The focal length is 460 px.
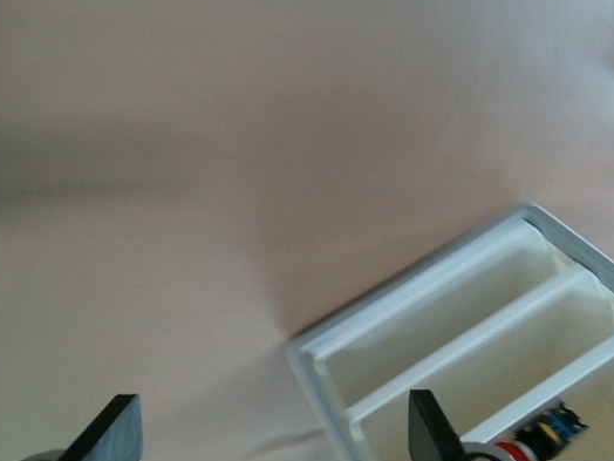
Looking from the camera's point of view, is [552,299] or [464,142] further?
[552,299]

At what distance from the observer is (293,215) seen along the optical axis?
0.335 m

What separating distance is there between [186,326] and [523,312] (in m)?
0.287

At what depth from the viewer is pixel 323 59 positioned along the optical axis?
265 millimetres

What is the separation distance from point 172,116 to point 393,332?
29.7 cm

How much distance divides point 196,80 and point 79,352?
0.223 meters

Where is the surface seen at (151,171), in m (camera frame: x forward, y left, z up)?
(0.266, 0.091, 0.034)

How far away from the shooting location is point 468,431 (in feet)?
1.268

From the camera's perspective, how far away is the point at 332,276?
0.404m

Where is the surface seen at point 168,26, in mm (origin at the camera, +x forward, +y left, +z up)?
(219, 67, 99)

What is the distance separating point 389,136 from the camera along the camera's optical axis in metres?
0.326

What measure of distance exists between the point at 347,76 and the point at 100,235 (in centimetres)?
18.1

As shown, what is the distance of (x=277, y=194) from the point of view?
316 millimetres

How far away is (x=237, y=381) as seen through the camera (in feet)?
1.483

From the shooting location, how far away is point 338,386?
1.374 ft

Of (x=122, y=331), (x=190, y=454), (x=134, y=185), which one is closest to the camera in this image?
(x=134, y=185)

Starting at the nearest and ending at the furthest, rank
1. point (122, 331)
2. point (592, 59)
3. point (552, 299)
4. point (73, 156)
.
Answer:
point (73, 156) < point (122, 331) < point (592, 59) < point (552, 299)

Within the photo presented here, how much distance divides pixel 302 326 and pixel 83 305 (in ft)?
0.658

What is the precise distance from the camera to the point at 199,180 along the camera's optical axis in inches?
11.15

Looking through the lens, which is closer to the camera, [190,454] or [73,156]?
[73,156]

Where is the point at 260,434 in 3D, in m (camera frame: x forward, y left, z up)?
(0.552, 0.056, -0.249)

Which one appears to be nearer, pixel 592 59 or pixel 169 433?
pixel 592 59

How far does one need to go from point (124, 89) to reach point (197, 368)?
0.266 metres
